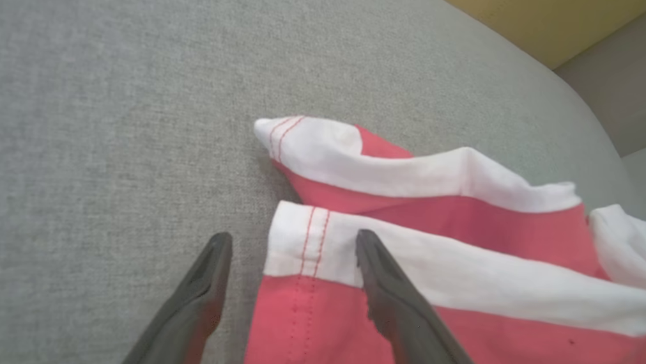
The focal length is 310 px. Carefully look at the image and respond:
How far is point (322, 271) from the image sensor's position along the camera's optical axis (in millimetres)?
101

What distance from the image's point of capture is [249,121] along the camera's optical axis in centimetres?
13.7

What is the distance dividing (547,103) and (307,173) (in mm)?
380

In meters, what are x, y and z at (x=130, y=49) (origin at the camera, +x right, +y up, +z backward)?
(-0.077, 0.053, -0.121)

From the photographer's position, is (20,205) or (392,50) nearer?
(20,205)

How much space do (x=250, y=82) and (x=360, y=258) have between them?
0.097 m

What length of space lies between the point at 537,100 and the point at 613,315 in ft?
1.031

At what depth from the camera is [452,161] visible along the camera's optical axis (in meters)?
0.125

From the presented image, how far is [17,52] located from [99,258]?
3.07 inches

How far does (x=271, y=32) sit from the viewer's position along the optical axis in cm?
17.0

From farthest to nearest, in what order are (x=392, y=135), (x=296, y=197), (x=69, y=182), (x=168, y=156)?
(x=392, y=135) → (x=296, y=197) → (x=168, y=156) → (x=69, y=182)

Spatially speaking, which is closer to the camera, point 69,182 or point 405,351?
point 405,351

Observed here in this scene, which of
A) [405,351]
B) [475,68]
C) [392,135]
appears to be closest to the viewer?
[405,351]

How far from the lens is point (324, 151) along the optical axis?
0.110 metres

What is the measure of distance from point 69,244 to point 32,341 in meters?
0.028

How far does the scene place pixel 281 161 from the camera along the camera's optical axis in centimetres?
11.6

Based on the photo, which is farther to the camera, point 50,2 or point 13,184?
point 50,2

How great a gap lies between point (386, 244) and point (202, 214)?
0.066 metres

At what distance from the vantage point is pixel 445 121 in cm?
22.4

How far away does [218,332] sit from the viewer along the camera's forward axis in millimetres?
98

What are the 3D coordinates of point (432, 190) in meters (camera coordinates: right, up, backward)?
(0.040, -0.004, -0.119)

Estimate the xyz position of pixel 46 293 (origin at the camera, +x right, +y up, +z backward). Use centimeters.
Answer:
(-7.9, -3.1, -7.7)

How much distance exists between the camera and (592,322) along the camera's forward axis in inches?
4.24
